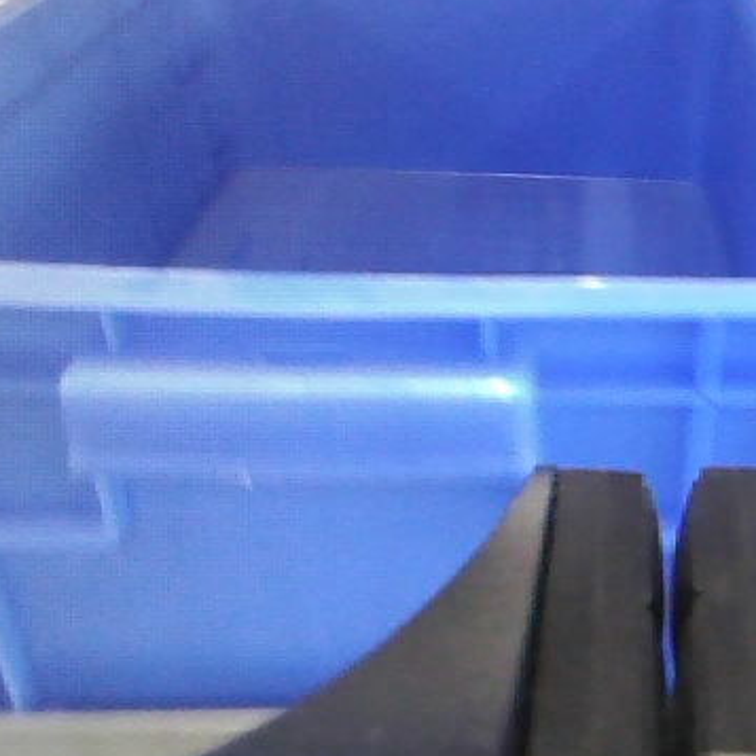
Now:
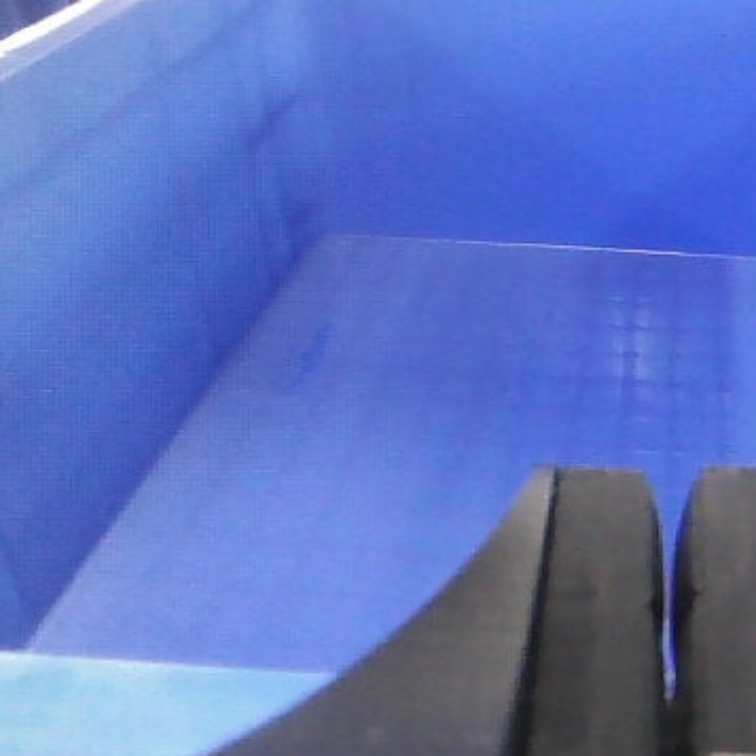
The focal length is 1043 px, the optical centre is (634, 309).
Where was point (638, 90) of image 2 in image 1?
[499, 41]
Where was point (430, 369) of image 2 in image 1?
[337, 263]
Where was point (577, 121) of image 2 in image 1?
[450, 68]
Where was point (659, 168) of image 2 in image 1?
[520, 106]
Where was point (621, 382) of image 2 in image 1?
[491, 269]
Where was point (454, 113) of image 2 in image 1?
[347, 62]
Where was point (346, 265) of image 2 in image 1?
[261, 191]
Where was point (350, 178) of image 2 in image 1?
[261, 119]
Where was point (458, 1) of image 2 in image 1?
out of view
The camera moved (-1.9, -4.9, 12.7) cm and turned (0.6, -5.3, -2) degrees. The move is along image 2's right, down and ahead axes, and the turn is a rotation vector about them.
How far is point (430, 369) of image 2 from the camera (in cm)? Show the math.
Same point in image 1: (337, 263)
Lens distortion: small
Corrected for the turn = (337, 263) rotated by (-0.6, 5.3, 2) degrees = (441, 266)
Parallax in y = 266 - 369 = -103 px
Pixels from centre = 266 - 309 = -43 px
Depth = (focal length * move down - pixels from centre * move ahead) / parallax = (1043 * (-4.9) - (-43) * 12.7) / (-103) = (-5110.7 - (-546.1)) / (-103) = -4564.6 / (-103) = 44.3 cm
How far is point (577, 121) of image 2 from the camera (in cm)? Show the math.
Same point in image 1: (450, 68)
Lens distortion: small
Corrected for the turn = (450, 68) rotated by (-0.6, 5.3, 2) degrees = (557, 78)
Parallax in y = 78 - 121 = -43 px
Pixels from centre = 78 - 309 = -231 px
Depth = (focal length * move down - pixels from centre * move ahead) / parallax = (1043 * (-4.9) - (-231) * 12.7) / (-43) = (-5110.7 - (-2933.7)) / (-43) = -2177 / (-43) = 50.6 cm
